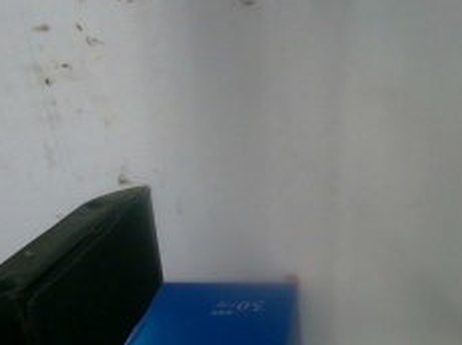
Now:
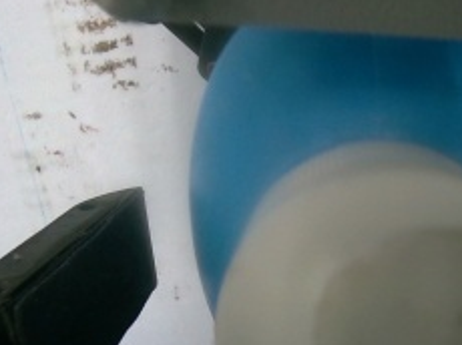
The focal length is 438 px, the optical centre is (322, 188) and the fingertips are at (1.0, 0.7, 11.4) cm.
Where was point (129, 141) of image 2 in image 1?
[133, 54]
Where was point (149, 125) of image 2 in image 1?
[152, 38]
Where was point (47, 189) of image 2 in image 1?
[56, 102]
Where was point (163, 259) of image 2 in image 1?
[165, 176]
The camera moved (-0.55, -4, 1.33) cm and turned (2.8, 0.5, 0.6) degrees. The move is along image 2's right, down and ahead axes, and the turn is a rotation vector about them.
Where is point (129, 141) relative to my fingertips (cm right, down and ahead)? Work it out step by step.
Same point in image 1: (133, 54)
Lens distortion: small
Corrected for the turn = (133, 54) rotated by (-2.8, -0.5, -0.6) degrees = (130, 79)
Disparity in y = 79 − 141 = -62 px
Pixels from centre = 79 − 188 = -109 px
Depth = (focal length × move down − pixels from centre × move ahead) ÷ disparity = (438 × (-4) − (-109) × 1.33) ÷ (-62) = (-1752 − (-144.97)) ÷ (-62) = -1607.03 ÷ (-62) = 25.9 cm
Right of the camera = (x − centre x) × depth ÷ focal length = (129 − 322) × 25.9 ÷ 438 = -11.4 cm
Down from the camera = (y − centre y) × depth ÷ focal length = (141 − 188) × 25.9 ÷ 438 = -2.8 cm
Offset = (right, down, depth) − fingertips = (-11.4, -2.8, 25.9) − (1.0, 0.7, 11.4) = (-12.4, -3.5, 14.5) cm
Between the fingers? no
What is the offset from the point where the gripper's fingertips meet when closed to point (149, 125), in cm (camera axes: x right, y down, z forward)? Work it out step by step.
Same point in image 1: (152, 38)
Lens distortion: small
Corrected for the turn = (152, 38) rotated by (-2.8, -0.5, -0.6) degrees = (149, 63)
Disparity in y = 63 − 125 = -62 px
Pixels from centre = 63 − 188 = -125 px
Depth = (focal length × move down − pixels from centre × move ahead) ÷ disparity = (438 × (-4) − (-125) × 1.33) ÷ (-62) = (-1752 − (-166.25)) ÷ (-62) = -1585.75 ÷ (-62) = 25.6 cm
Right of the camera = (x − centre x) × depth ÷ focal length = (149 − 322) × 25.6 ÷ 438 = -10.1 cm
Down from the camera = (y − centre y) × depth ÷ focal length = (125 − 188) × 25.6 ÷ 438 = -3.7 cm
Offset = (right, down, depth) − fingertips = (-10.1, -3.7, 25.6) − (1.0, 0.7, 11.4) = (-11.1, -4.4, 14.2) cm
Between the fingers? no
